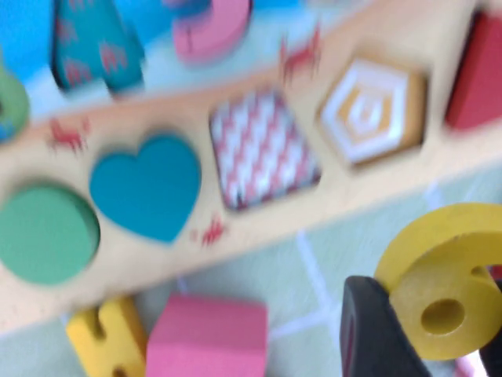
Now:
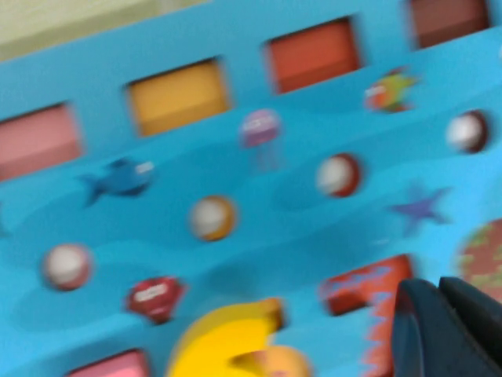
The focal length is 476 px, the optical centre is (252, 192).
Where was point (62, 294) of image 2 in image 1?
out of view
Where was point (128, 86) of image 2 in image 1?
out of view
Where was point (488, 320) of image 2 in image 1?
on the gripper
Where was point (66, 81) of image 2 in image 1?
out of view
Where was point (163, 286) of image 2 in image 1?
out of view
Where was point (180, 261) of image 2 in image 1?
out of view
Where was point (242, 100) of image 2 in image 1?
out of view
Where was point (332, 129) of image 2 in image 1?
out of view
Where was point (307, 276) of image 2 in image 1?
out of view
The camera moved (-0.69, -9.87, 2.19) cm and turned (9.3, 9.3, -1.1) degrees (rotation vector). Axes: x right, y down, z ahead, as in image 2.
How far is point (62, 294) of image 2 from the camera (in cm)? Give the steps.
In image 1: out of view, so can't triangulate
Depth ≈ 12.2 cm
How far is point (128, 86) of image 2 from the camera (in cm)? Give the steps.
In image 1: out of view, so can't triangulate
Depth ≈ 12.1 cm
